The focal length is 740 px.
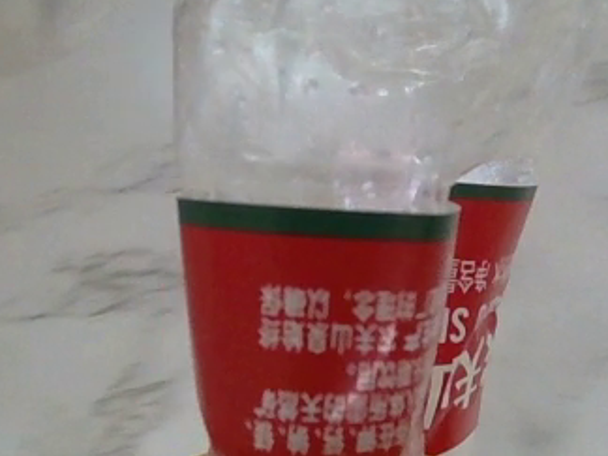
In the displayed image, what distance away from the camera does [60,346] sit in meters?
0.154

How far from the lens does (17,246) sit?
0.155 m

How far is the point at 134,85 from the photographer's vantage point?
0.551 feet

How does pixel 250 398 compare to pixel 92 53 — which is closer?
pixel 250 398

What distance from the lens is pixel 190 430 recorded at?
0.525ft

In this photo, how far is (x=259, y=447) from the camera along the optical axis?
2.09 inches

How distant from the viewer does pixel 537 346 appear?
191 mm

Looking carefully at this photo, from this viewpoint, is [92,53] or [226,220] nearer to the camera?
[226,220]

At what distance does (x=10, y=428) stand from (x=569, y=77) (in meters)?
0.166

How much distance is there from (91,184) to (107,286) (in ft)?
0.074

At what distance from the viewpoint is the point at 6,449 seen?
148mm

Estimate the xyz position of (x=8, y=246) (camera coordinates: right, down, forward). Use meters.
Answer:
(-0.062, 0.004, 0.154)

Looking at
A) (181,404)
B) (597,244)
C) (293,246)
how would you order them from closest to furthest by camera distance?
(293,246), (181,404), (597,244)

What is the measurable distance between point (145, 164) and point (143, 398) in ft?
0.170

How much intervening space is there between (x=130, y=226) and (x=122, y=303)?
1.7 centimetres

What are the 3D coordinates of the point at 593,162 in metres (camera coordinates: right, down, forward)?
(0.081, -0.018, 0.206)

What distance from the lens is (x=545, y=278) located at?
19.5 centimetres

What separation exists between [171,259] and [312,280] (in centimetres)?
11.8

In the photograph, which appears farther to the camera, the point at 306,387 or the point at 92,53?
the point at 92,53

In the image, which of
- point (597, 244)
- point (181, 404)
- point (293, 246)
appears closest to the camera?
point (293, 246)

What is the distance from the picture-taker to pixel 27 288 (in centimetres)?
15.4

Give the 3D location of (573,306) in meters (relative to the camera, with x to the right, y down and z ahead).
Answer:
(0.073, 0.021, 0.197)
